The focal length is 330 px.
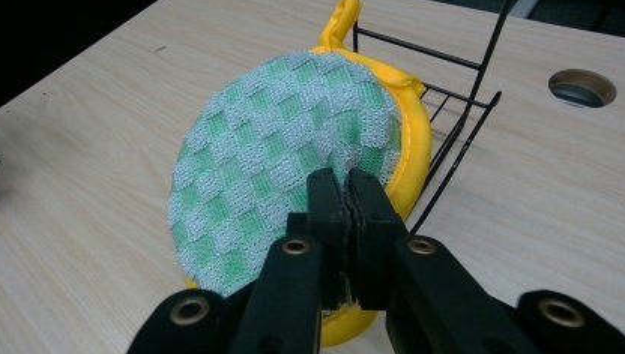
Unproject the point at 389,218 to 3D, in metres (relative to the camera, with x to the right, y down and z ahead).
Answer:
(0.018, 0.010, 0.075)

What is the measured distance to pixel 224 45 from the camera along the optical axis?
0.402m

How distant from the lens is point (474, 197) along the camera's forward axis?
0.797 feet

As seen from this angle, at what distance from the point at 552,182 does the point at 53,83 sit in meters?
0.556

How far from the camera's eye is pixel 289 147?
0.118m

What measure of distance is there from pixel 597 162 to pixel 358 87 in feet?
0.778

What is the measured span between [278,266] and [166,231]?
0.234m

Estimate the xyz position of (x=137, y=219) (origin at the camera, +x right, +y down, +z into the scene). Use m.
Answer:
(-0.150, 0.037, 0.278)

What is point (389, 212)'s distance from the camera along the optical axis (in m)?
0.078

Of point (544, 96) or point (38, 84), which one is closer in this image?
point (544, 96)

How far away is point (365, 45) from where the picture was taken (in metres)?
0.360

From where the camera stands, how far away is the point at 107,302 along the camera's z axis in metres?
0.241

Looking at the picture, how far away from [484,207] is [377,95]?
17.0 centimetres

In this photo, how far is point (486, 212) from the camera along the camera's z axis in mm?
235

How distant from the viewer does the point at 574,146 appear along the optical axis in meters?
0.254

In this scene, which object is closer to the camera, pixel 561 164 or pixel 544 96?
pixel 561 164

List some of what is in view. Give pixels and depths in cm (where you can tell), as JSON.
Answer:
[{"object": "round potholder", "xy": [278, 159], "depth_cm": 11.8}, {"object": "black wire rack", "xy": [457, 137]}]

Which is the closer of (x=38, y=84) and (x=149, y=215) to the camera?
(x=149, y=215)
